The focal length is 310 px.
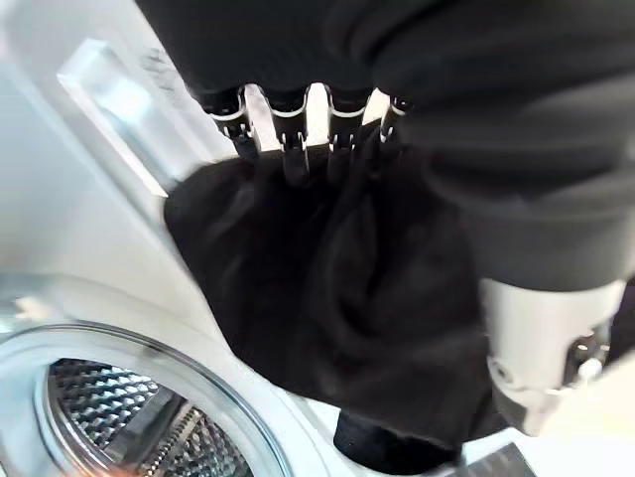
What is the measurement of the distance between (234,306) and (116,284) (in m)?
0.147

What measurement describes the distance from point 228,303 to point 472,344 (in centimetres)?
11.2

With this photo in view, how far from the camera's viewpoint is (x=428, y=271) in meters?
0.135

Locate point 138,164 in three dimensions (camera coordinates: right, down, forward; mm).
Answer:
(-121, -60, 202)

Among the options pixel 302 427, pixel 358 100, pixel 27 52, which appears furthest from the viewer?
pixel 302 427

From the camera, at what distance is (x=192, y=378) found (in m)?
0.273

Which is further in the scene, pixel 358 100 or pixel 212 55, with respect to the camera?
pixel 358 100

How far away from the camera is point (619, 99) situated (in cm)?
4.2

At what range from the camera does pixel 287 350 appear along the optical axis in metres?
0.142

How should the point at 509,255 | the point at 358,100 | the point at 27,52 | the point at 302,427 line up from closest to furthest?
the point at 509,255
the point at 358,100
the point at 27,52
the point at 302,427

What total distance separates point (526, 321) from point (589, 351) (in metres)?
0.016

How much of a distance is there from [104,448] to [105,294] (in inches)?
15.47

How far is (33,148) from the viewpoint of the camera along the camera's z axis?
205mm

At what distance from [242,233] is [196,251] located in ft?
0.082

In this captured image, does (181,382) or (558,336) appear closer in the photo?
(558,336)

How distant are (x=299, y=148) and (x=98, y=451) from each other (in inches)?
23.29

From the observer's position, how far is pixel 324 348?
5.40 inches

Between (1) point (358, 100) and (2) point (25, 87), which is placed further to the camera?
(2) point (25, 87)

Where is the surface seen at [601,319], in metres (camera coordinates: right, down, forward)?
(0.059, 0.013, 0.066)

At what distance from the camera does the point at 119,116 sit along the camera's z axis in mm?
194

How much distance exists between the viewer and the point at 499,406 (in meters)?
0.095

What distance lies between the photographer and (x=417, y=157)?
0.453 feet

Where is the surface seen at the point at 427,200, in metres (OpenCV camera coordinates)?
(0.045, -0.025, 0.135)
